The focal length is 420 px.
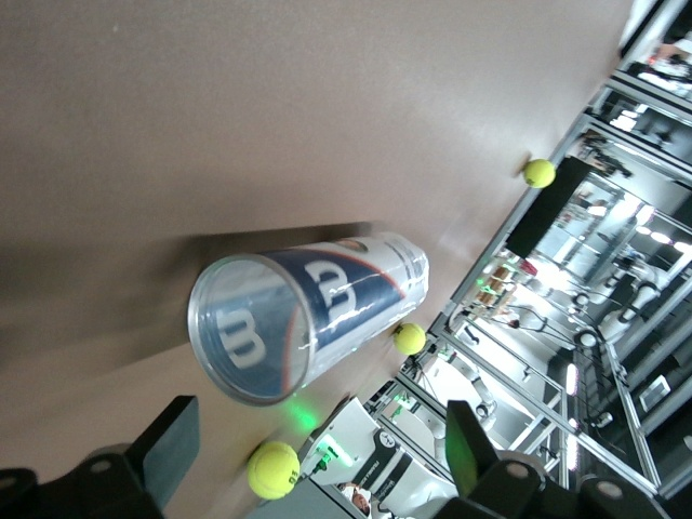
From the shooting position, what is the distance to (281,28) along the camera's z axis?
0.513 ft

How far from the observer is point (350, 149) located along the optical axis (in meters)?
0.258

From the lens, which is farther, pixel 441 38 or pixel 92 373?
pixel 441 38

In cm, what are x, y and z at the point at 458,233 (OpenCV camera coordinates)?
(20.9, -5.9, 79.9)

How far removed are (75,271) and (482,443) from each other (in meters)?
0.147

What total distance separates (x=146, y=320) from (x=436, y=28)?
0.232m

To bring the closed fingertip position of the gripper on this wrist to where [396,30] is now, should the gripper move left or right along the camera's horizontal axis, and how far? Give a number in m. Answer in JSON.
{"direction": "right", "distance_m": 0.035}

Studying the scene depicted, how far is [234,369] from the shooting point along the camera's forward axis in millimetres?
224

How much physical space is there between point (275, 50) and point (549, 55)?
0.495 metres

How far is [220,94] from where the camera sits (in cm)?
15.2

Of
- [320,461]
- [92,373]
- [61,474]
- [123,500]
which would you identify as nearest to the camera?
[123,500]

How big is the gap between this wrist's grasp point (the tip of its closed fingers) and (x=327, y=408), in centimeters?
65.9

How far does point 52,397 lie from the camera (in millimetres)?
176

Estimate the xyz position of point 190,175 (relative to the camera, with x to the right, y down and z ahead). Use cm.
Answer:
(-6.2, -3.5, 16.5)

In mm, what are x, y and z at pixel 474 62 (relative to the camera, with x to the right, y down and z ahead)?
(100, -162, 334)

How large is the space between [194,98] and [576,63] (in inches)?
30.67

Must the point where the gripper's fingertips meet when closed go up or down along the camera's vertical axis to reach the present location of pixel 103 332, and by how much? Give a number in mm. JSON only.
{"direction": "up", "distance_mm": 33}

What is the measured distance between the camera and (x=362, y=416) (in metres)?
0.889

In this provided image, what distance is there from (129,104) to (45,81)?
23mm

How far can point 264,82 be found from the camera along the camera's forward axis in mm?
166

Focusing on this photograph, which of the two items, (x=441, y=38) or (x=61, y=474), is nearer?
(x=61, y=474)

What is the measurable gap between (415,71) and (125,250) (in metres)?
0.203

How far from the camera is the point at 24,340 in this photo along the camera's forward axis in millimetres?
147

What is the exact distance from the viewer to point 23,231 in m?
0.124

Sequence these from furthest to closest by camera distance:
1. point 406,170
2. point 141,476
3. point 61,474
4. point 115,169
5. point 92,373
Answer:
point 406,170
point 61,474
point 92,373
point 115,169
point 141,476

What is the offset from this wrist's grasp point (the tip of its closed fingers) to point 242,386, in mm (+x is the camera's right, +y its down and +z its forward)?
(-46, 2, 57)

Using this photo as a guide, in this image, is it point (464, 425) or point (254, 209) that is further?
point (254, 209)
